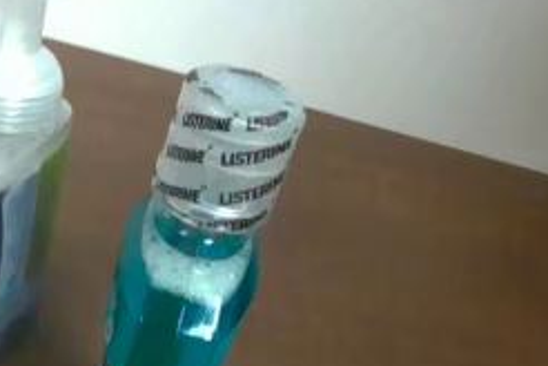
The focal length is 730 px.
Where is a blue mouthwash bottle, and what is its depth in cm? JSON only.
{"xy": [186, 271], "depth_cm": 18.5}
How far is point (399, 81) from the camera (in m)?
0.620
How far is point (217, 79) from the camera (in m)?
0.180
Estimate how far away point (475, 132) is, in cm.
64.8
